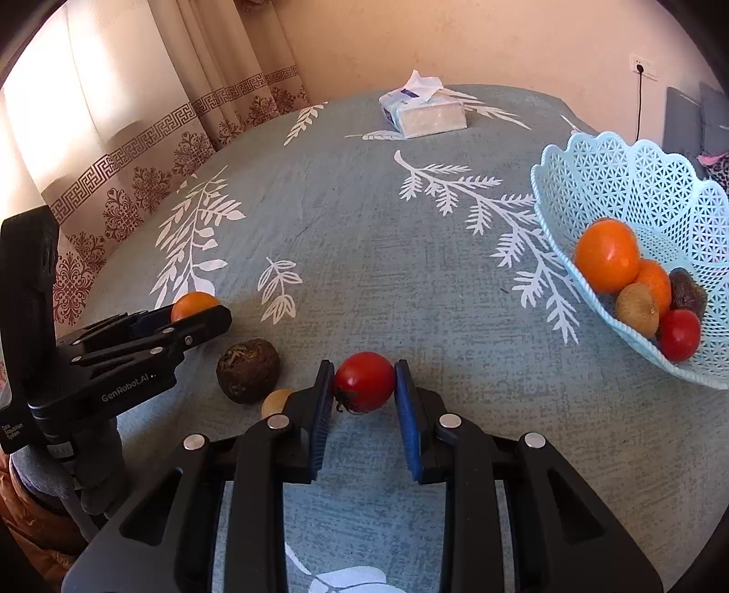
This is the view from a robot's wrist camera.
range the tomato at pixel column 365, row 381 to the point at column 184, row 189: 55.6 cm
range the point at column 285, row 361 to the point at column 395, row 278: 8.6 cm
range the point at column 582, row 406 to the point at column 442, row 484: 7.8 cm
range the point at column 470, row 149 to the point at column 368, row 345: 25.6 cm
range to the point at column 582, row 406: 9.7 cm
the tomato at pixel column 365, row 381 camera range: 10.8 cm
